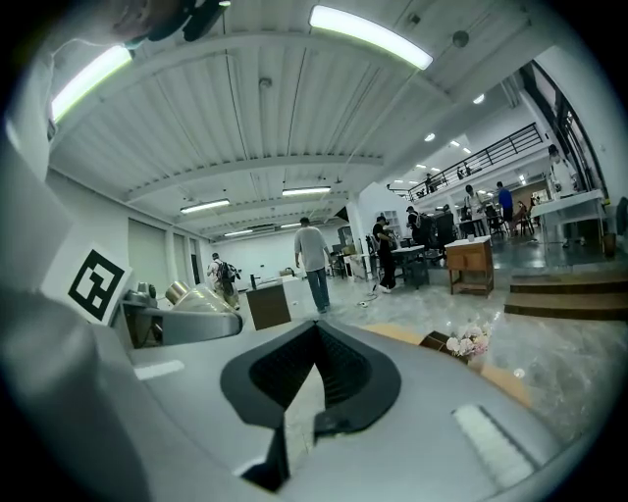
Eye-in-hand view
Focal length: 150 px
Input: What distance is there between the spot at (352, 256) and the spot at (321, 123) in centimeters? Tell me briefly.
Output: About 348 cm apart.
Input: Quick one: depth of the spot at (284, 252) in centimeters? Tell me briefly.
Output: Its depth is about 505 cm.
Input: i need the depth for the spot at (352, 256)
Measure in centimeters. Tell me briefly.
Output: The camera is 437 cm from the spot at (352, 256).
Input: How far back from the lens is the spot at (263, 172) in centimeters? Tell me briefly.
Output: Close to 267 cm.
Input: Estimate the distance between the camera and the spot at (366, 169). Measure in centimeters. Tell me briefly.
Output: Depth: 327 cm.
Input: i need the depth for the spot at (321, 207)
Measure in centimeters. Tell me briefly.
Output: About 484 cm from the camera.
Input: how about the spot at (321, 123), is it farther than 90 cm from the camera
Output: yes
